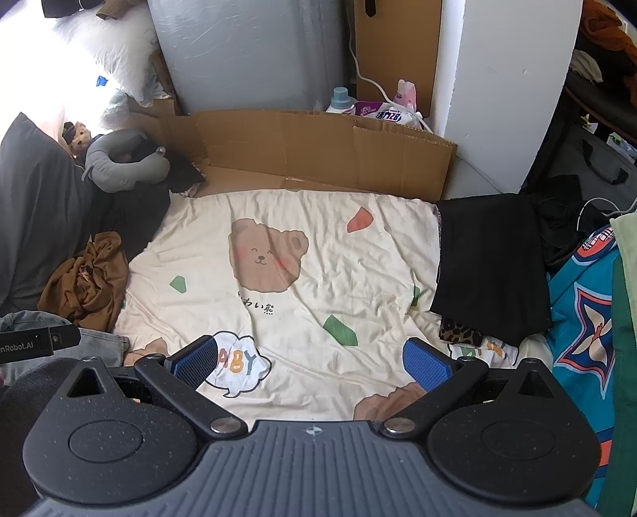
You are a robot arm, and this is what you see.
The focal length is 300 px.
Nearer to camera: the point at (263, 33), or the point at (403, 99)?
The point at (263, 33).

What's the depth to the point at (124, 252)? In centimeters, please.
70 centimeters.

What distance separates the point at (408, 389) from the camera? In centimeters, please.
51 centimeters.

How far off is the point at (209, 108) from whoever took this picture? In centimeters, please.
76 centimeters.

How far is the point at (560, 297) from where the picture was taken? In centimeters, please.
47 centimeters.

Is the camera more than 44 centimeters away from the point at (464, 228)?
Yep.

I'd like to know the distance between the point at (263, 33) and the point at (408, 389). In centimeters, please.
84 centimeters.

